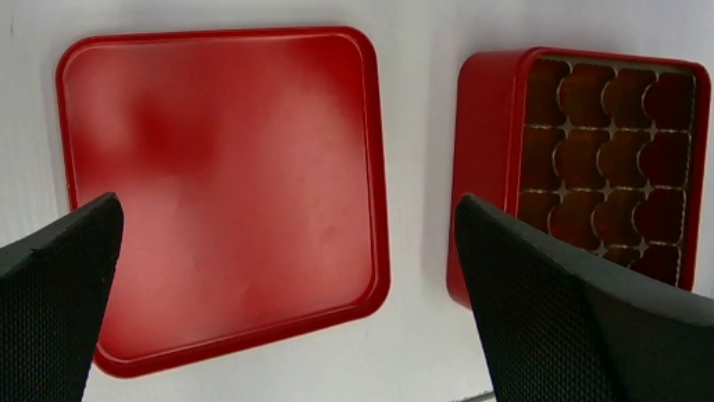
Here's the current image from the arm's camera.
Question: Locate any box and estimate the distance from the camera (meters). Write N/A for anything that's not in the picture.
Answer: (486, 174), 0.35 m

Question: With respect to the gripper, is the lid at (222, 189) located on the left or on the right? Write N/A for anything that's not in the picture.
Answer: Easy: left.

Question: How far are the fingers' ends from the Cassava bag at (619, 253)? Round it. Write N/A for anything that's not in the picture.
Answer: N/A

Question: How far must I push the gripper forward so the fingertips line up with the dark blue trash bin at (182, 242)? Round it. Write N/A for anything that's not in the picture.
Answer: N/A

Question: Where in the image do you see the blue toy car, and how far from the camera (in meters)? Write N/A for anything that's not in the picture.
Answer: N/A

